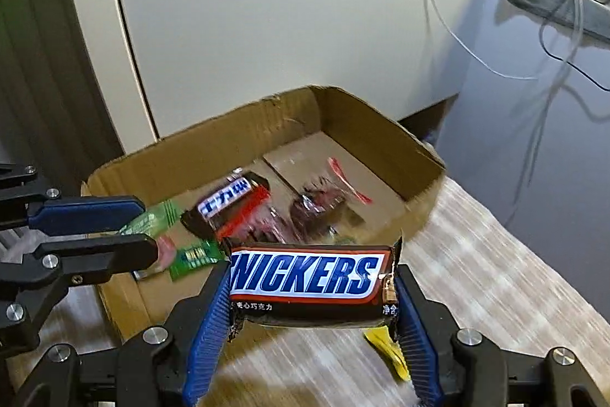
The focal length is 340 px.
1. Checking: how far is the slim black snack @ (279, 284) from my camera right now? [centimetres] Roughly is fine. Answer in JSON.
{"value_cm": 10}
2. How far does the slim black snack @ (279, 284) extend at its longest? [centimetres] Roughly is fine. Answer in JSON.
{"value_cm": 5}
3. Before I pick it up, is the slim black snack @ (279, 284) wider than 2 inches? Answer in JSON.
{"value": false}
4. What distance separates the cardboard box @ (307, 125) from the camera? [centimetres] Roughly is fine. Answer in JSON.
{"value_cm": 36}
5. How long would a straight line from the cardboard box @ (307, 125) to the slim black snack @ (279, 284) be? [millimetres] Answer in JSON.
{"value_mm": 272}
